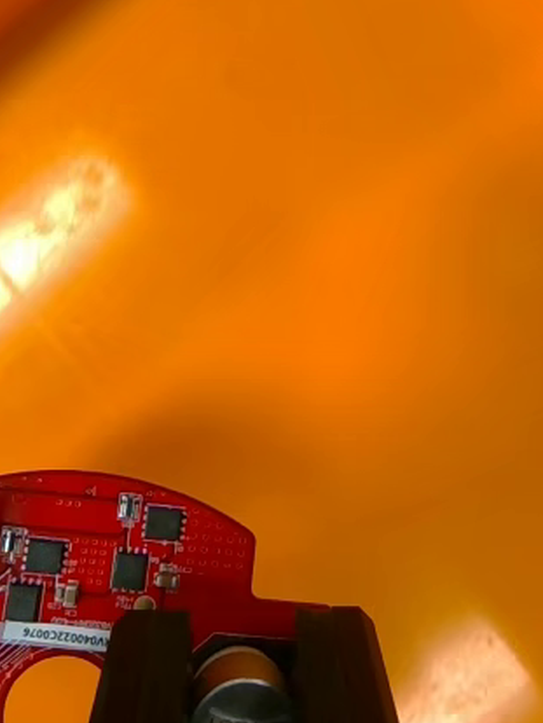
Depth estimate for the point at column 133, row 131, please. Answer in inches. Approximately 6in.
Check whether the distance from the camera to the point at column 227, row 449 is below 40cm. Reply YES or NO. YES.
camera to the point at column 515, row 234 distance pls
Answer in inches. Approximately 6in.
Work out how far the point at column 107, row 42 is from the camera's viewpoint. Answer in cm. Approximately 15cm.
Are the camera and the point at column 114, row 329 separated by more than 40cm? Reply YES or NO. NO.
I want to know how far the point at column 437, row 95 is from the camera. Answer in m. Approximately 0.15m.
